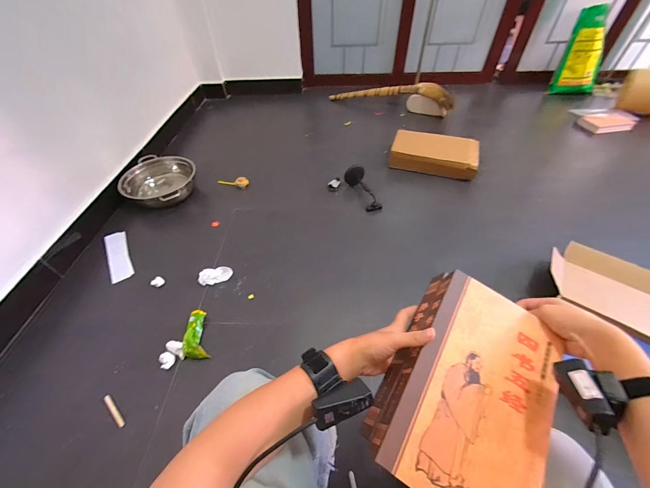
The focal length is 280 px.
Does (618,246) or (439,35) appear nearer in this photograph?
(618,246)

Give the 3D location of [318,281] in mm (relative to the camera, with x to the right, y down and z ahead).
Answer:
(-28, 157, 1168)

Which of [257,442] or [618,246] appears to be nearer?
[257,442]

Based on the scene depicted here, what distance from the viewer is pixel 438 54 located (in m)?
2.288

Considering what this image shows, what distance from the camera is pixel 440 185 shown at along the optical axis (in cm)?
152.9

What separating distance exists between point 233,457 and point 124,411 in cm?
73.9

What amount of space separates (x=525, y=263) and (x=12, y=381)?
1.825 m

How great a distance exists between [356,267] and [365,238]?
145 mm

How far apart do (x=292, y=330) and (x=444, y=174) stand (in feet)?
3.667

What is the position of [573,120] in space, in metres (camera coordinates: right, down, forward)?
(1.680, -0.836, 1.899)

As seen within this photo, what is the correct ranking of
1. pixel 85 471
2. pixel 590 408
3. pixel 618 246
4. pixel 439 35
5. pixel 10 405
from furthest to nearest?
pixel 439 35
pixel 618 246
pixel 10 405
pixel 85 471
pixel 590 408

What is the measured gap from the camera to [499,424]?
332mm

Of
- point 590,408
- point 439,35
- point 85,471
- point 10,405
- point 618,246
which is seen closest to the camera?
point 590,408

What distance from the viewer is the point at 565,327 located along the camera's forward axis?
37.3 centimetres

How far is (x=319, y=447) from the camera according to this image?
1.915 feet

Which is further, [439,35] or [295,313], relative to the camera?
[439,35]

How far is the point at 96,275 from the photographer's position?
1.109 m

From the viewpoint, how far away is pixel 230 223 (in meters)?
1.342

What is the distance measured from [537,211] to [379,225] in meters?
0.815

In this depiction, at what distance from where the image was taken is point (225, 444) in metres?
0.299

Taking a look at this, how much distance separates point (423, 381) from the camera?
34.2 cm

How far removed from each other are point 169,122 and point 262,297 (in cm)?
157.4

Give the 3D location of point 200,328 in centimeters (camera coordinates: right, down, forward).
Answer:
(-41.7, 28.3, 93.9)
